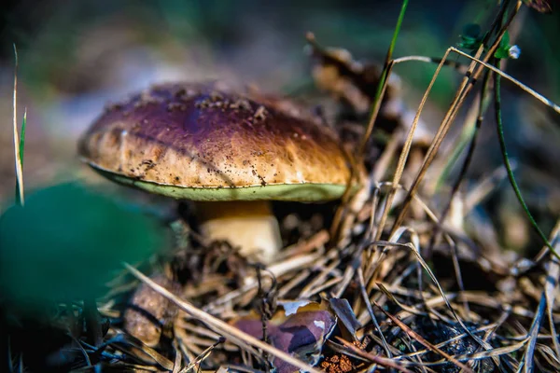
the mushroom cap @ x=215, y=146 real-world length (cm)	9
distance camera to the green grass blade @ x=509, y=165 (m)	0.13
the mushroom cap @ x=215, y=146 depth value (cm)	13
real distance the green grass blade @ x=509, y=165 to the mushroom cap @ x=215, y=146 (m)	0.10
